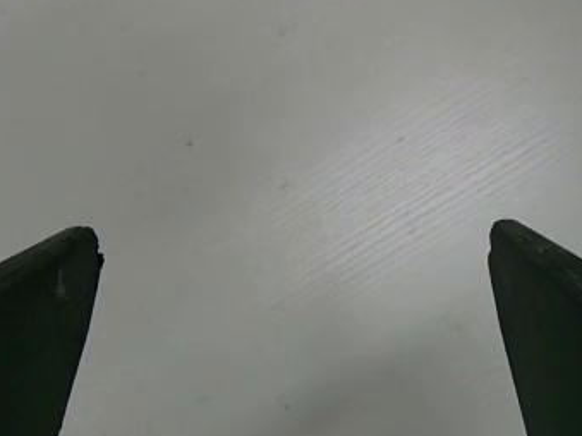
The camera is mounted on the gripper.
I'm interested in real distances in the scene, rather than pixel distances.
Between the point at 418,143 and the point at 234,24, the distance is 5.0 inches.
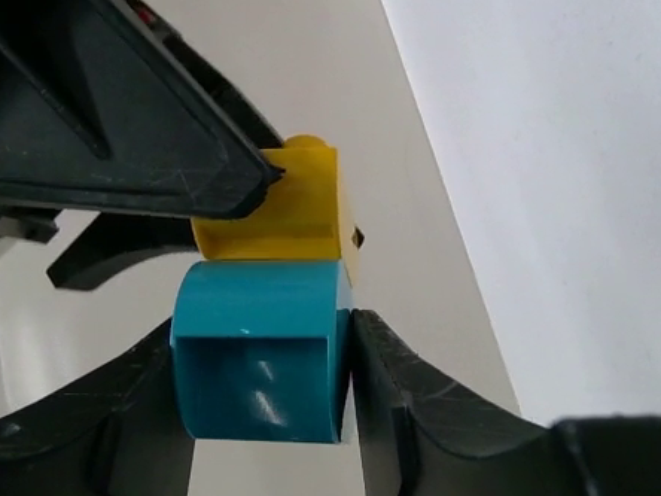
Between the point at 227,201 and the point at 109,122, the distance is 1.2 inches.
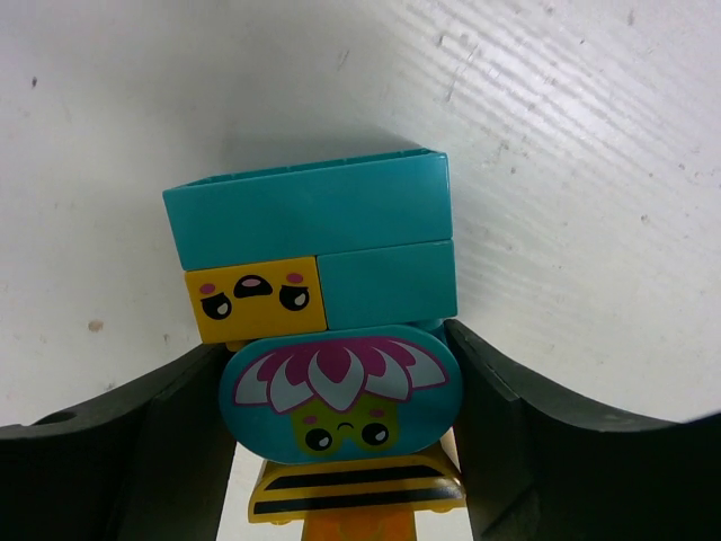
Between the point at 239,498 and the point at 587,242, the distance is 6.8 inches.
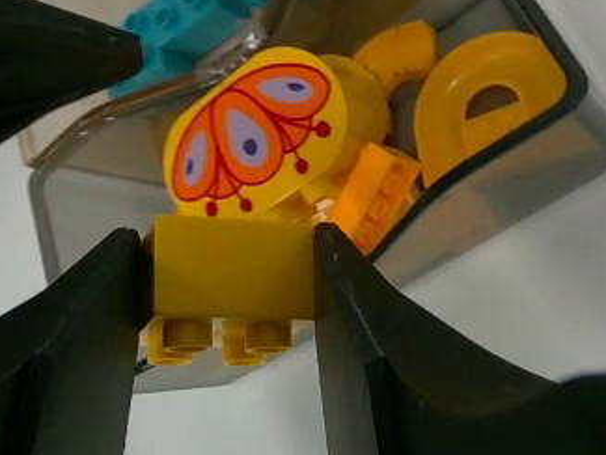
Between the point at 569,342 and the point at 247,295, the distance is 4.1 inches.
